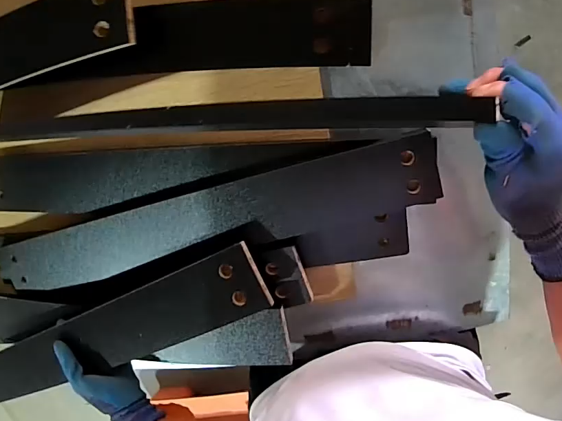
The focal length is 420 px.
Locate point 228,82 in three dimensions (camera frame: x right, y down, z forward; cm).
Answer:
(-6.2, -13.8, 45.1)

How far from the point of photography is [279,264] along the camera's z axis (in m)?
0.47

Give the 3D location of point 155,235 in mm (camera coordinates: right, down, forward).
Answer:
(-147, 31, 479)

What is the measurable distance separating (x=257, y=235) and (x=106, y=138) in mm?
226

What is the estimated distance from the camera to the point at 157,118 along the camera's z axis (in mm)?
471

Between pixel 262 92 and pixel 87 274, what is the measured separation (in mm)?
317

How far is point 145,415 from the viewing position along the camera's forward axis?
1.504ft

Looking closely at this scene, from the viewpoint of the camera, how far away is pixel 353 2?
1.307 ft

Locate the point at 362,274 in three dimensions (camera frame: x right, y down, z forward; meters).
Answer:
(0.103, 0.084, 0.538)

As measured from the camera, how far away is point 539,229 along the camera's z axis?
280 mm

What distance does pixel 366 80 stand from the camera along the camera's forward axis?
17.98 inches

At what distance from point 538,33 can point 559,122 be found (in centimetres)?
119.3

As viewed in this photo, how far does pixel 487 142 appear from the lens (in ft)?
0.84

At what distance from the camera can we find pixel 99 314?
47.4cm

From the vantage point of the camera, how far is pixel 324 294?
53.1 centimetres

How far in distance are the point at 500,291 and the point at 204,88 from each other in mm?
469

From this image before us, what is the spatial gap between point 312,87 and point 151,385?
1.56m
